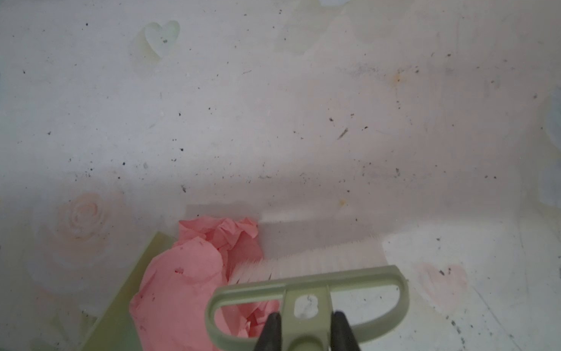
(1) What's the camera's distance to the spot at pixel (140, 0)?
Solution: 0.254 m
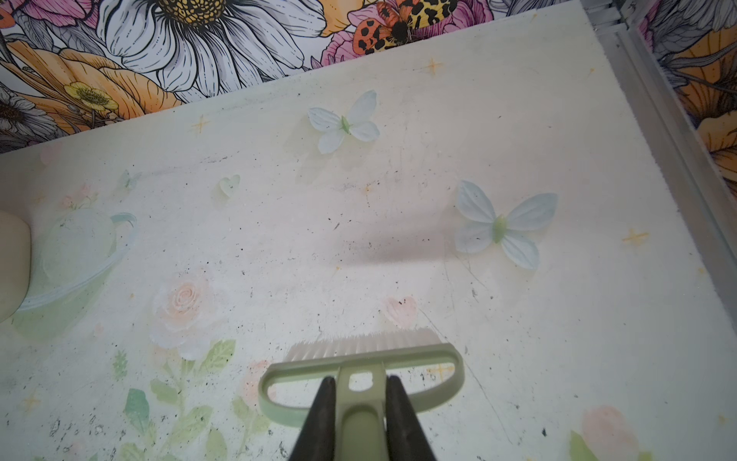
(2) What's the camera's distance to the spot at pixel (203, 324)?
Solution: 0.325 m
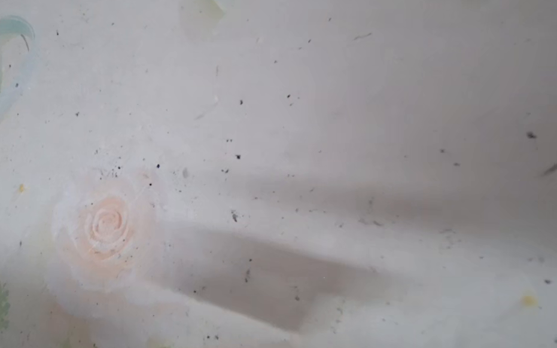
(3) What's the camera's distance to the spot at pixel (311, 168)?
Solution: 0.212 m
